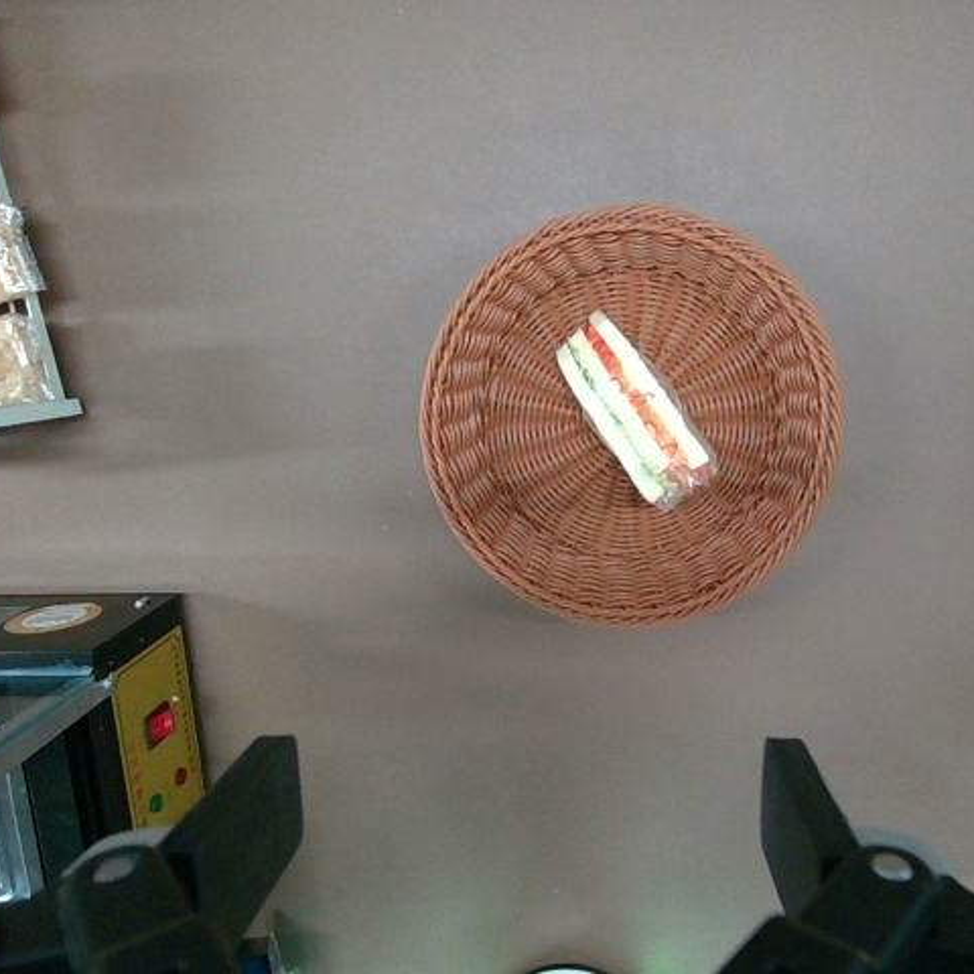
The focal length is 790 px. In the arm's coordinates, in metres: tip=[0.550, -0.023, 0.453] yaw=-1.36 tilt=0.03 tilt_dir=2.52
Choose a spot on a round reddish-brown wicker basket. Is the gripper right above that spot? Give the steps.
Round reddish-brown wicker basket: pixel (488, 467)
Going straight down, the gripper lands at: (590, 458)
Offset right in the picture ~ -0.077 m
Offset up in the picture ~ -0.006 m
Picture right, in the arm's axes = (cos(yaw), sin(yaw)) = (cos(-1.36), sin(-1.36)) = (0.209, -0.978)
Picture up, in the arm's axes = (-sin(yaw), cos(yaw)) = (0.978, 0.209)
Move = offset right * picture right + offset up * picture up = -0.077 * (0.209, -0.978) + (-0.006) * (0.978, 0.209) = (-0.022, 0.074) m
Target = tip + move = (0.550, -0.023) + (-0.022, 0.074) = (0.528, 0.051) m
Length of the move = sqrt((-0.022)**2 + 0.074**2) = 0.077 m
Lined up (within 0.02 m)? 0.077 >= 0.02, so no
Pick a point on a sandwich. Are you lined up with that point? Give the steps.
Sandwich: pixel (632, 408)
Going straight down, the gripper lands at: (590, 458)
Offset right in the picture ~ 0.030 m
Offset up in the picture ~ 0.044 m
Picture right, in the arm's axes = (cos(yaw), sin(yaw)) = (cos(-1.36), sin(-1.36)) = (0.209, -0.978)
Picture up, in the arm's axes = (-sin(yaw), cos(yaw)) = (0.978, 0.209)
Move = offset right * picture right + offset up * picture up = 0.030 * (0.209, -0.978) + 0.044 * (0.978, 0.209) = (0.049, -0.020) m
Target = tip + move = (0.550, -0.023) + (0.049, -0.020) = (0.599, -0.043) m
Length of the move = sqrt(0.049**2 + (-0.020)**2) = 0.053 m
Lined up (within 0.02 m)? 0.053 >= 0.02, so no
